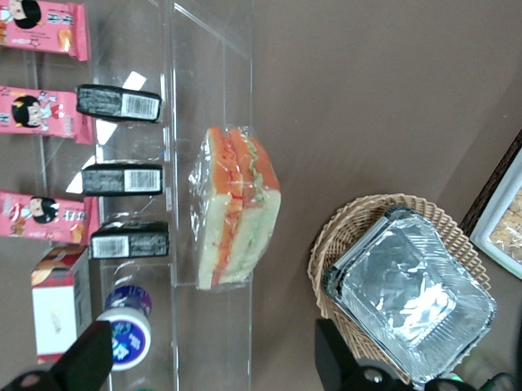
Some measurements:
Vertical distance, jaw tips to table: 33.2 centimeters
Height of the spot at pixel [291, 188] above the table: 0.0 centimeters
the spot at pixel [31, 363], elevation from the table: 0.0 centimeters
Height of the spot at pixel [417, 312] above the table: 5.0 centimeters
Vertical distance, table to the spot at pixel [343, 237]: 3.1 centimeters
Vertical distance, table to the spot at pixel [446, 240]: 6.7 centimeters
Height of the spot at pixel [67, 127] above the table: 6.4 centimeters
